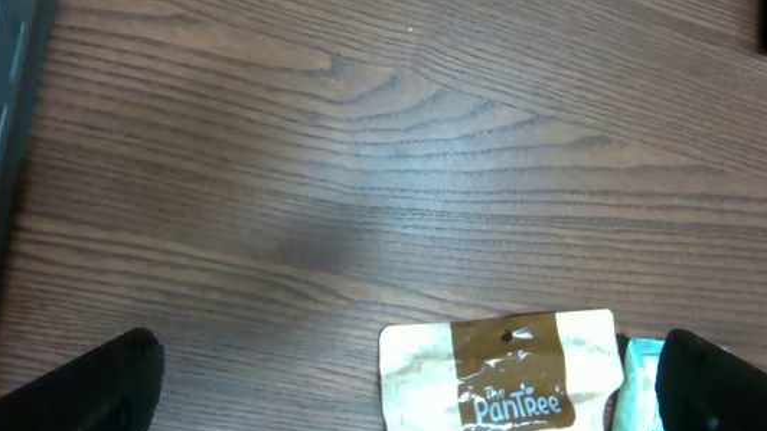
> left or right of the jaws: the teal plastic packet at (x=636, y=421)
Right
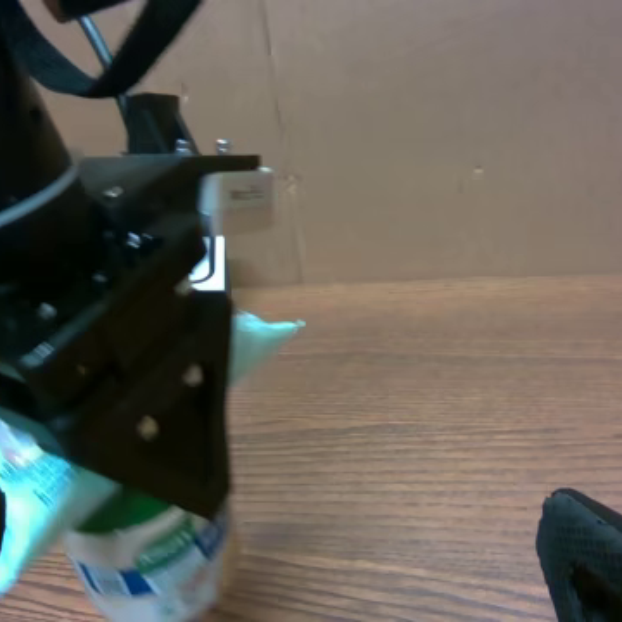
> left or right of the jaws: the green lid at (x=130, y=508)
Left
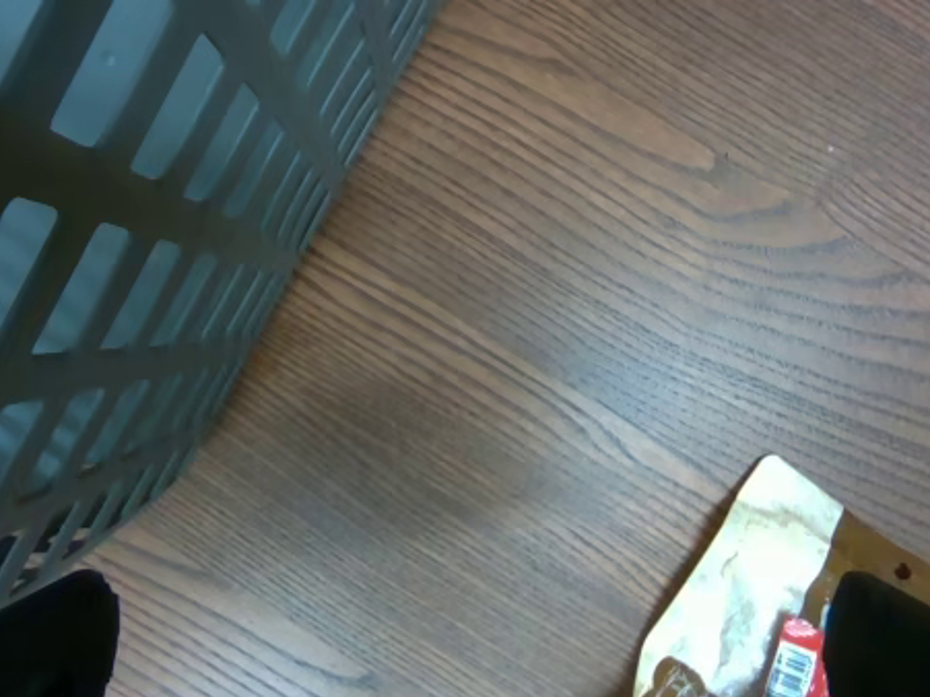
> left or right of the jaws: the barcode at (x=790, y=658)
Right
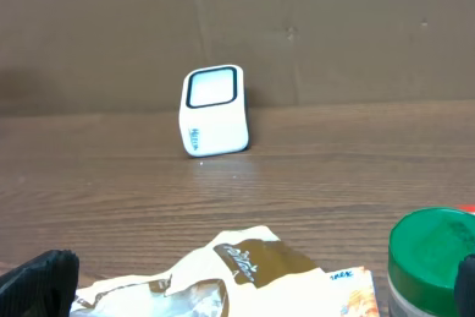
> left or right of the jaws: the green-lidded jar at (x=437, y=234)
Right
